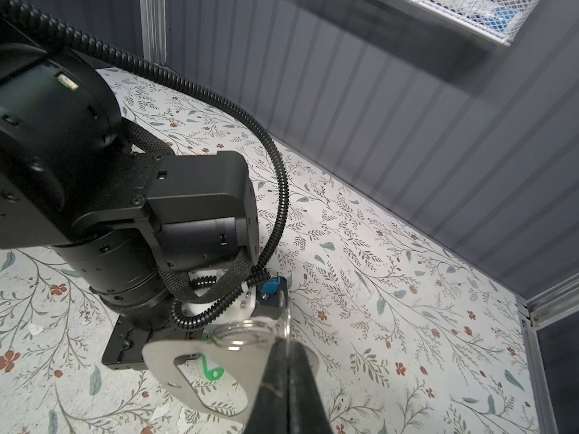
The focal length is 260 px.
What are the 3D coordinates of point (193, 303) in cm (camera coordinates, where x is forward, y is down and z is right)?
(18.8, 5.9, -7.0)

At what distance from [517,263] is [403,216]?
0.25m

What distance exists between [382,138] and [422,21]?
0.21 m

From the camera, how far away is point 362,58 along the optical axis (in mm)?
533

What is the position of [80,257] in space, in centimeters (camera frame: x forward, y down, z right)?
(15.0, 2.2, -12.2)

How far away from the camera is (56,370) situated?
0.859 ft

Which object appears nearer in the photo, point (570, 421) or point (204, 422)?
point (204, 422)

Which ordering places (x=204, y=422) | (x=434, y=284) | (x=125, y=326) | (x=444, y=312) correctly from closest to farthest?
(x=125, y=326) < (x=204, y=422) < (x=444, y=312) < (x=434, y=284)

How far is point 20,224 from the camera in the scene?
11.9 cm

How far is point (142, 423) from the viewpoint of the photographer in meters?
0.26

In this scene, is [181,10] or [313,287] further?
[181,10]

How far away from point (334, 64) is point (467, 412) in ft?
2.06

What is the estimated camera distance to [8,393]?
24.2 cm

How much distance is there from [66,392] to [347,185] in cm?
58.7

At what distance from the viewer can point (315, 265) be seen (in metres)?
0.45

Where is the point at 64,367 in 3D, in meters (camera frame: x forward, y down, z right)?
(0.266, 0.144, -0.231)

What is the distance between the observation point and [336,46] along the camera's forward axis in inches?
21.54

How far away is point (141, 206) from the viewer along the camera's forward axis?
13.5cm

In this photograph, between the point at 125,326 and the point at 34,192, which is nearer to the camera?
the point at 34,192

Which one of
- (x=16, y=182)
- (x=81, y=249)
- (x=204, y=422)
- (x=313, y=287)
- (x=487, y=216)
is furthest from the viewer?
(x=487, y=216)

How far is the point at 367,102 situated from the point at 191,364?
0.56 meters

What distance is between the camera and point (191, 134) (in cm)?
58.9

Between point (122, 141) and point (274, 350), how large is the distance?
0.15m
